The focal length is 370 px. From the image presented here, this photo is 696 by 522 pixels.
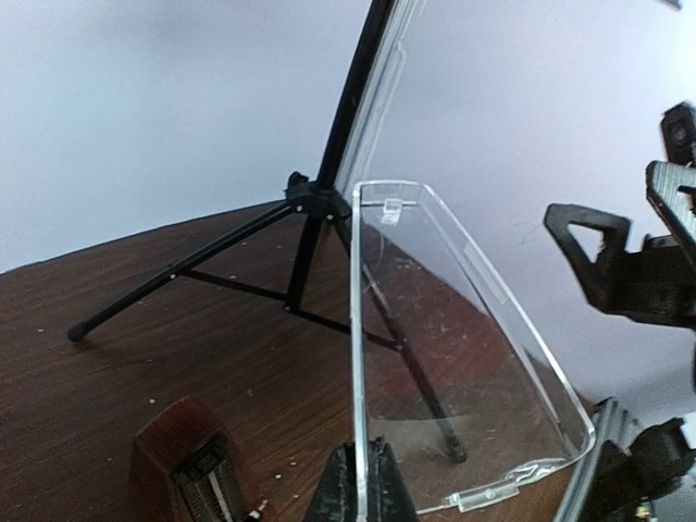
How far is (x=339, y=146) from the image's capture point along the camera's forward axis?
326mm

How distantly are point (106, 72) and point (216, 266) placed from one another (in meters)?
0.321

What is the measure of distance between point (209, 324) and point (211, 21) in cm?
41.7

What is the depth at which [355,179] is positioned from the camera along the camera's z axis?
0.808m

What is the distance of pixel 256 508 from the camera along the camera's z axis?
0.224 meters

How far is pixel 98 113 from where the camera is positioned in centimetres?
36.6

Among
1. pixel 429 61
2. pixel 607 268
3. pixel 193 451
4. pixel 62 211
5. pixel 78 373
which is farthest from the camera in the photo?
pixel 429 61

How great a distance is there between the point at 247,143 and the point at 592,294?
56.3 centimetres

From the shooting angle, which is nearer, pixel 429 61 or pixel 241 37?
pixel 241 37

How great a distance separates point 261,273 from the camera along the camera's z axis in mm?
530

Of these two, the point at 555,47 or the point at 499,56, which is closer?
the point at 555,47

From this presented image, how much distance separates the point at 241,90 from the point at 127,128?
191 millimetres

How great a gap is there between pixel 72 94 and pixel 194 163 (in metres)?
0.233

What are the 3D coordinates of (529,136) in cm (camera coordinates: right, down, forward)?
(28.4, -22.5, 53.7)

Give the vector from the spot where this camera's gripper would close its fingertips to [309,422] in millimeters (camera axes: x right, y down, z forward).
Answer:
(-54, 110, 275)

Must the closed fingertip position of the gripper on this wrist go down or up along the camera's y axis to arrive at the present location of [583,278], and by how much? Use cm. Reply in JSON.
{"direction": "up", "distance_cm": 4.8}

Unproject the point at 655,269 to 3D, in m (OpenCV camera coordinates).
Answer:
(0.192, -0.002, 0.183)

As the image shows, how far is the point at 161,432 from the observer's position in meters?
0.132

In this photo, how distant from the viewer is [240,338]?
0.427 m

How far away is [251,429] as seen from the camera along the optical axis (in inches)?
13.46

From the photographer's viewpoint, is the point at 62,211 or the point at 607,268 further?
the point at 62,211

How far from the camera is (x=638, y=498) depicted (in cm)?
32.4

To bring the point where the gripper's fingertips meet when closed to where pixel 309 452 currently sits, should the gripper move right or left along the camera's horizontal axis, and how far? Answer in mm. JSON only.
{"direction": "left", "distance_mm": 51}

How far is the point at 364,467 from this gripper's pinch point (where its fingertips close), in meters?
0.017

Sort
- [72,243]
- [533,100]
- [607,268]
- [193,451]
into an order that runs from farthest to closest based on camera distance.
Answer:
[533,100]
[72,243]
[607,268]
[193,451]

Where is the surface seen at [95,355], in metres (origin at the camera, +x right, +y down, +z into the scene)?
(-0.298, 0.094, 0.333)

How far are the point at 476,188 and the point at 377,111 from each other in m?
0.266
